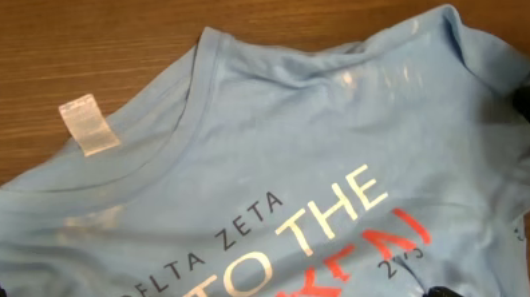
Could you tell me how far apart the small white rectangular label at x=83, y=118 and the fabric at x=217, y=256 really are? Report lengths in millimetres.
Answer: 142 mm
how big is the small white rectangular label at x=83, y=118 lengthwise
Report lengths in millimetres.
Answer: 44 mm
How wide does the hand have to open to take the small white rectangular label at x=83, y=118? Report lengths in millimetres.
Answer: 25 mm
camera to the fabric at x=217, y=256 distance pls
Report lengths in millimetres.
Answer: 319 mm
